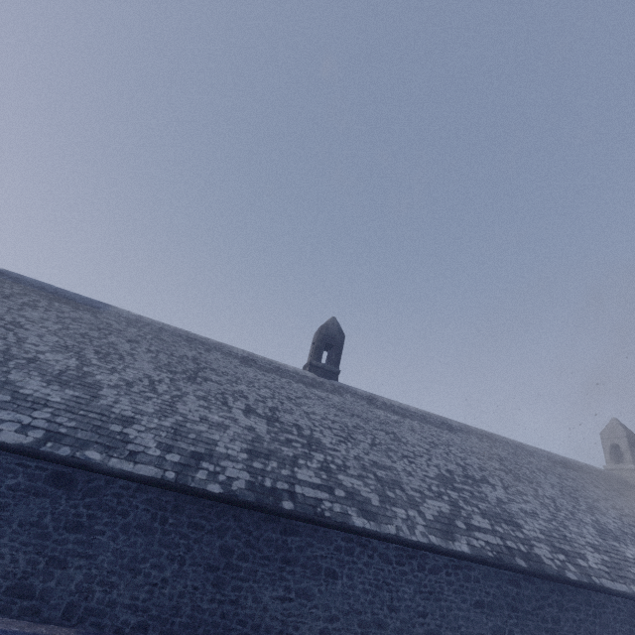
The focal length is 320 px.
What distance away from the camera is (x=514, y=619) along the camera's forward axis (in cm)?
940

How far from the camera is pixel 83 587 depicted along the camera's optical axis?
679 centimetres

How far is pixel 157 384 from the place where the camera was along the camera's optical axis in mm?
11211

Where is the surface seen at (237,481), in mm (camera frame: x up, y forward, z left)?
(-4509, 8719, 2193)

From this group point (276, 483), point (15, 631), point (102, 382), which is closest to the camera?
point (15, 631)

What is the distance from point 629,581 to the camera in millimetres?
11391

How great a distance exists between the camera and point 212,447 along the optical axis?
9.50 meters

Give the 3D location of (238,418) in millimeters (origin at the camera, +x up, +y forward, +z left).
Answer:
(-3586, 11305, 2809)

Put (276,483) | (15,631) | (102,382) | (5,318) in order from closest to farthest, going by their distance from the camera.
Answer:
(15,631), (276,483), (102,382), (5,318)

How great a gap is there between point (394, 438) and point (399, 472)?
8.46 feet

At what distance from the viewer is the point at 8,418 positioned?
7.79 metres

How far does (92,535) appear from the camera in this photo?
282 inches

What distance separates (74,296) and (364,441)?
14.9m

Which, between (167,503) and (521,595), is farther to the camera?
(521,595)

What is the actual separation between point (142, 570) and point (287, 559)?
3.38 meters

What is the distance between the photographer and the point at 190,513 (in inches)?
311

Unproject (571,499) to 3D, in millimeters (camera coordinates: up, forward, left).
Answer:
(-8897, 15516, -12437)

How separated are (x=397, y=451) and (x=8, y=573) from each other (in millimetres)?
12089

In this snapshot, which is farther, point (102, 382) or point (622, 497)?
point (622, 497)

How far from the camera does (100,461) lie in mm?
7656

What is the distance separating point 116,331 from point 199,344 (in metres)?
3.57

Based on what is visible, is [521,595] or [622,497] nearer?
[521,595]

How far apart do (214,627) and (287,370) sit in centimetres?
1050
